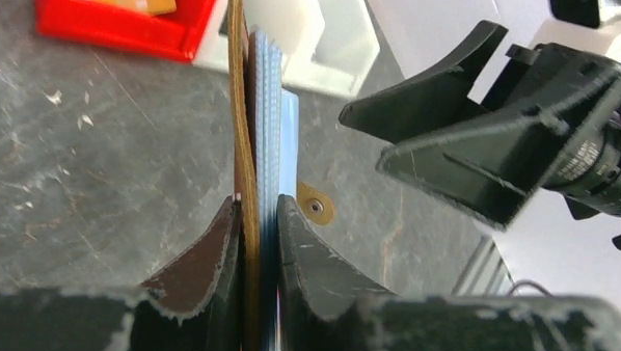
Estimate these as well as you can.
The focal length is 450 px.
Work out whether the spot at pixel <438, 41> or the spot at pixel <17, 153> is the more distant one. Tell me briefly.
The spot at pixel <438, 41> sits farther back.
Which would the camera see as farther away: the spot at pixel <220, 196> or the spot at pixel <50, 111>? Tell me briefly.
The more distant is the spot at pixel <220, 196>.
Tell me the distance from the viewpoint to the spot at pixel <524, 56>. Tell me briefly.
The spot at pixel <524, 56> sits about 29.3 cm away.
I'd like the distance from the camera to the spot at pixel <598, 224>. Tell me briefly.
Somewhere near 73.7 cm.
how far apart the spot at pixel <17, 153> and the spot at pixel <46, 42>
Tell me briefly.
Roughly 8.6 cm.
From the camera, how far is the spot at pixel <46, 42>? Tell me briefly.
Looks like 28.6 cm.
